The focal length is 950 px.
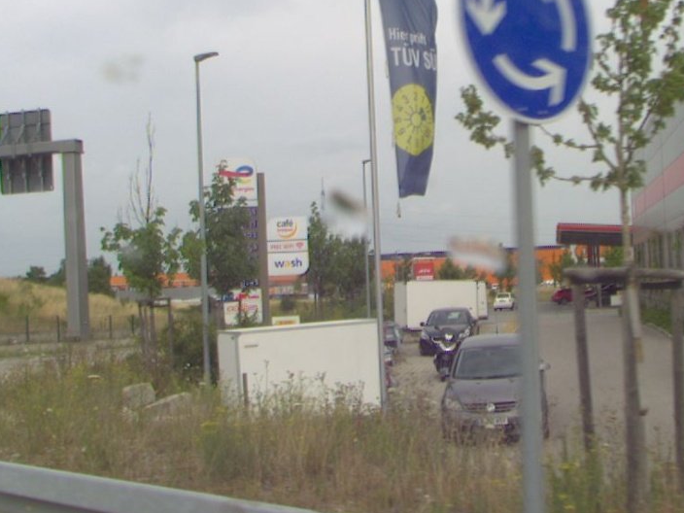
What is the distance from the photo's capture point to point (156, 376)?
1944 cm

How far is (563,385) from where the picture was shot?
869 inches

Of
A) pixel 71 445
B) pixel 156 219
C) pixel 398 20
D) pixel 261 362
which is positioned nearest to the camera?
pixel 398 20

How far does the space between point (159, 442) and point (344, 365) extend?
621cm

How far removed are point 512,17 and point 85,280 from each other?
34183 mm

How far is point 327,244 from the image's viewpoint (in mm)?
40930

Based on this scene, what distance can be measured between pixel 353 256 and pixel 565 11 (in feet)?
147

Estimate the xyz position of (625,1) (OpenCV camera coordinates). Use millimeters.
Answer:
(881, -761, 2956)

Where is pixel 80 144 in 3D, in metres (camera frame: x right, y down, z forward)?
(-9.70, -4.00, 35.52)

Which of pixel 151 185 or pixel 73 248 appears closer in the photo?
pixel 151 185

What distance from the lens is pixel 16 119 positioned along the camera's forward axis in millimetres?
36755

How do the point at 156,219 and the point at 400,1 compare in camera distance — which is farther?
the point at 156,219

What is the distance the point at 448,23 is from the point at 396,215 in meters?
12.1

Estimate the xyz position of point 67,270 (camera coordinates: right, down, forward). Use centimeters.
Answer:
(-1003, 49, 3499)

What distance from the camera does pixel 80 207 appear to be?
35.3 meters

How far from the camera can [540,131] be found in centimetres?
288

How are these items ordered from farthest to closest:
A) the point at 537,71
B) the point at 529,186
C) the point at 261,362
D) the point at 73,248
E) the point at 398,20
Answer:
the point at 73,248 > the point at 261,362 > the point at 529,186 > the point at 537,71 > the point at 398,20

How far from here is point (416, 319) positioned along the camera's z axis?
125 feet

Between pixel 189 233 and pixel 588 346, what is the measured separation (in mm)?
20504

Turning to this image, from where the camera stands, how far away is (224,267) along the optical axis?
2490 centimetres

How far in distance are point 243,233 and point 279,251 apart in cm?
576

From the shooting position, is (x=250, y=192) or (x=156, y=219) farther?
(x=250, y=192)

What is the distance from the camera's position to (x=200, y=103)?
2357cm
